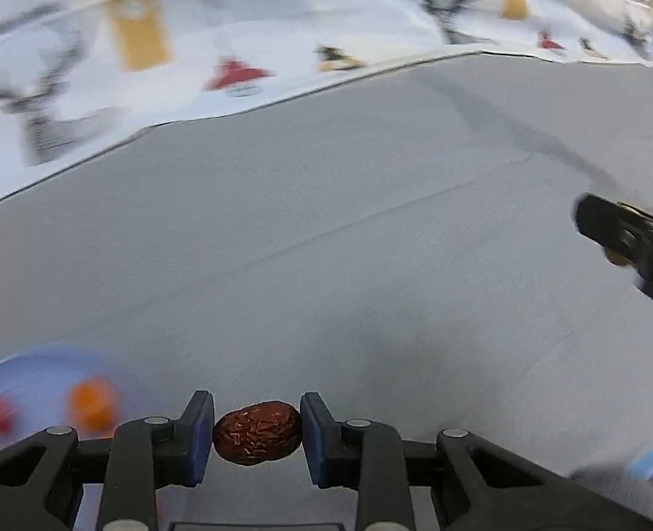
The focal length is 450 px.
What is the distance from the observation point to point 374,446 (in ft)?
0.301

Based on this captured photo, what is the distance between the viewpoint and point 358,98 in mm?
518

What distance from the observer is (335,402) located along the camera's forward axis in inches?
11.90

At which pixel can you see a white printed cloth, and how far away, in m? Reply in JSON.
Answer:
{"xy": [211, 45], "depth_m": 0.525}

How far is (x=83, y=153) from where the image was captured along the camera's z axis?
0.436m

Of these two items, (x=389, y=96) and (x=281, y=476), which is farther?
(x=389, y=96)

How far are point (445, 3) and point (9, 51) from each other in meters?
0.645

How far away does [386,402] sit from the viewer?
30.4 cm

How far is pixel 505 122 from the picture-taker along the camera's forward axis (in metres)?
0.516

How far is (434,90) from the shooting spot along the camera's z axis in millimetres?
541

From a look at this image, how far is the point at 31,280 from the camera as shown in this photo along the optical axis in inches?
13.30

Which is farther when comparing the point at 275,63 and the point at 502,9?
the point at 502,9

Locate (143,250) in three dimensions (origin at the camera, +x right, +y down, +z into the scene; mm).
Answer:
(-160, -15, 366)

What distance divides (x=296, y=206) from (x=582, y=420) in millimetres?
316

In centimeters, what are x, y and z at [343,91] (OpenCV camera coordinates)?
(2.6, -21.6, 52.6)

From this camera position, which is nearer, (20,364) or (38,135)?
(20,364)

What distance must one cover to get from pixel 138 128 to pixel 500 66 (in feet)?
1.740

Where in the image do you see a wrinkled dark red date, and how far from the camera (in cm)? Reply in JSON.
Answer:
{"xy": [257, 433], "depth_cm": 12.7}

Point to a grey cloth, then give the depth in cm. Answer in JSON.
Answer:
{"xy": [333, 255], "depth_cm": 37.9}

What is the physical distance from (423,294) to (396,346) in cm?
5.5
